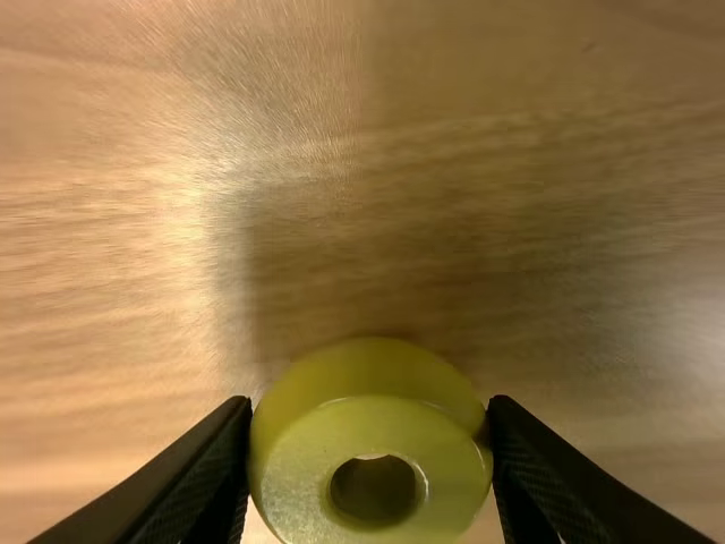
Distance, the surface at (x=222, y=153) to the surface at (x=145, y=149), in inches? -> I get 0.6 in.
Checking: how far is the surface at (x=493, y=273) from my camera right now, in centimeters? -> Its depth is about 9.8 cm.
